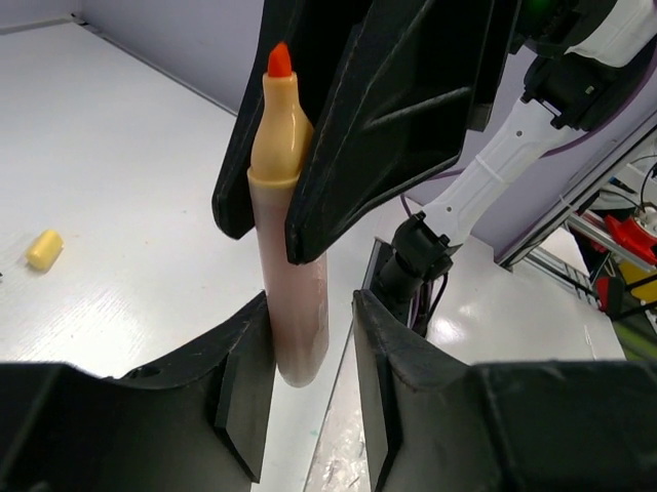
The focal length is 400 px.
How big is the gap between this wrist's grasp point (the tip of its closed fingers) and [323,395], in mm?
358

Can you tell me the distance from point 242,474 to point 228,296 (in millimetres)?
427

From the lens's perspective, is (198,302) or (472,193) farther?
(472,193)

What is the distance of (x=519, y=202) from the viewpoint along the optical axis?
2.718 ft

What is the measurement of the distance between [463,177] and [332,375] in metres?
0.305

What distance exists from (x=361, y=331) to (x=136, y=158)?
0.597m

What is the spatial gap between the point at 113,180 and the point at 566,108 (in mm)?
568

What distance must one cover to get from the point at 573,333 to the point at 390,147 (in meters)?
0.889

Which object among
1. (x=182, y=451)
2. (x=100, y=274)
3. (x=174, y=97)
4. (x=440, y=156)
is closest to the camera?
(x=182, y=451)

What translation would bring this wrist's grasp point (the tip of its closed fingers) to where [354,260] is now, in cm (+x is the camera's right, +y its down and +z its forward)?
(4.4, -0.1, 51.9)

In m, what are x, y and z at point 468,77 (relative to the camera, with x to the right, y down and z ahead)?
(0.043, -0.054, 0.124)

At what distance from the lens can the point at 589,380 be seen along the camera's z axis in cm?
3.3

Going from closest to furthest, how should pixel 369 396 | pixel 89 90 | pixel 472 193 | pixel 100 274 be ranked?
1. pixel 369 396
2. pixel 100 274
3. pixel 472 193
4. pixel 89 90

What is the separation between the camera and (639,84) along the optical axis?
0.389 meters

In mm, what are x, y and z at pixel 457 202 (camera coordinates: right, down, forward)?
(165, -65, 527)

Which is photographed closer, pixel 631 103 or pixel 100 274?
pixel 100 274

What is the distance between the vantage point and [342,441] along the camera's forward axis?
1.457 ft

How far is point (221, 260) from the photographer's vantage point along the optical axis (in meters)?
0.539

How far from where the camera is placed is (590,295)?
38.92 inches

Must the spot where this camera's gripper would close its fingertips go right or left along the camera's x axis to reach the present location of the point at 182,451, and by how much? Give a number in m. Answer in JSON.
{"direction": "left", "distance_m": 0.017}

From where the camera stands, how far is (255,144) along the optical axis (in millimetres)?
94

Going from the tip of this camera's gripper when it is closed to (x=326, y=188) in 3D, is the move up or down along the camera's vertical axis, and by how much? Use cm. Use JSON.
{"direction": "up", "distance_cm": 3.1}

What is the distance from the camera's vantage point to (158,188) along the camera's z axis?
1.890 feet

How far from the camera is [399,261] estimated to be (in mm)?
601

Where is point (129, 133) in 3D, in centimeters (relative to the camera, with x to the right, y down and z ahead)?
(-31.7, -18.6, 62.7)

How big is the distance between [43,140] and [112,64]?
27.9cm

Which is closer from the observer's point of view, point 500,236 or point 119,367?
point 119,367
